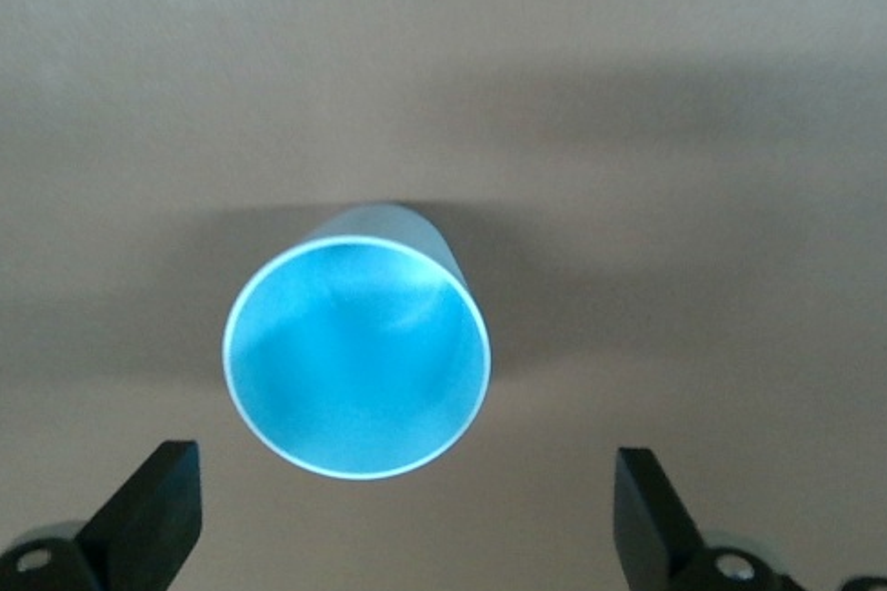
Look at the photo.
**Question:** Find the left/right offset of the brighter blue cup relative to the tips of the gripper. (in cm)
**Answer:** 3cm to the left.

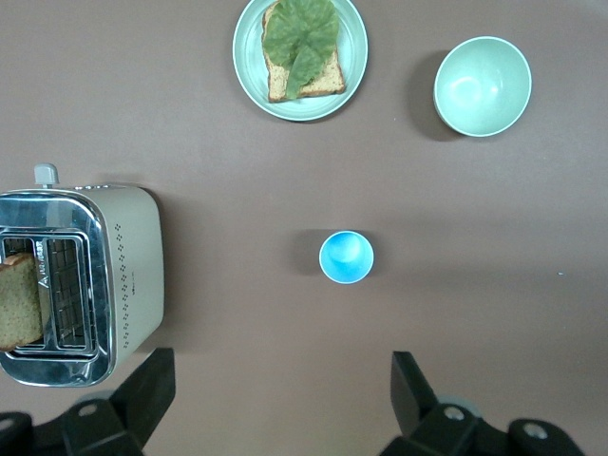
**Question:** Find the left/right offset of the blue cup near column 347, row 254 relative to the tips of the gripper. (in cm)
**Answer:** 7cm to the right.

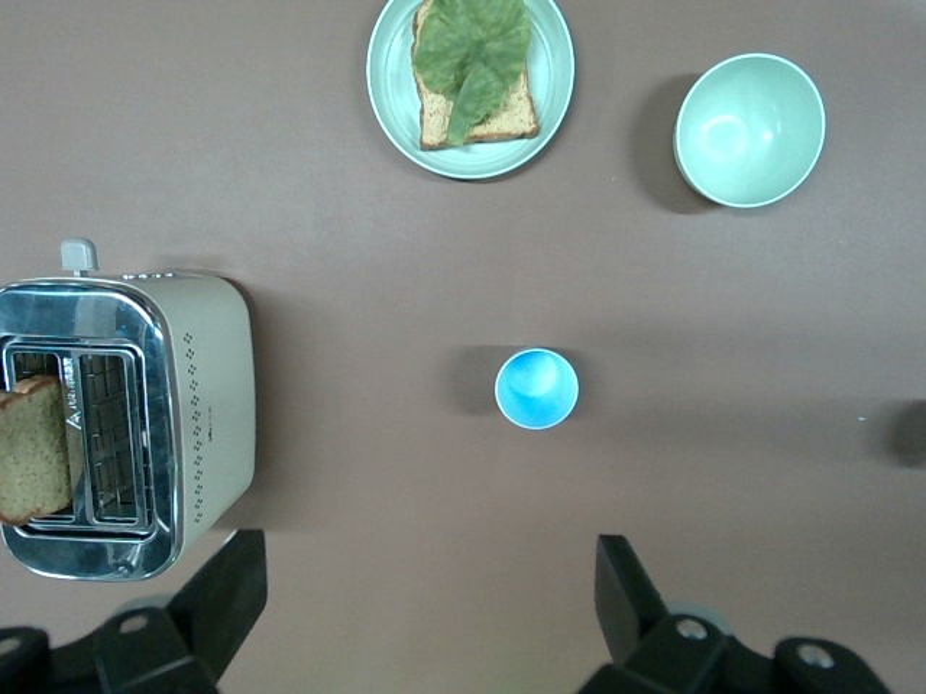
**Question:** Find the left/right offset of the blue cup near column 536, row 383 relative to the tips of the gripper. (in cm)
**Answer:** 8cm to the right.

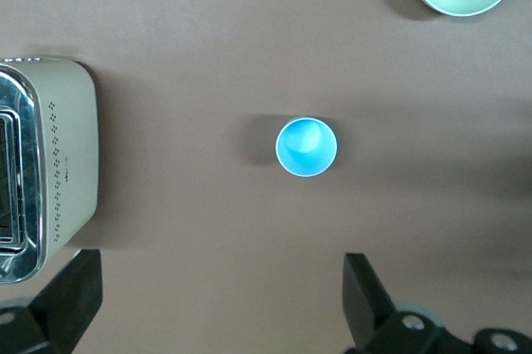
**Question:** Find the left/right offset of the toaster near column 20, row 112 relative to the tips of the gripper. (in cm)
**Answer:** 23cm to the left.

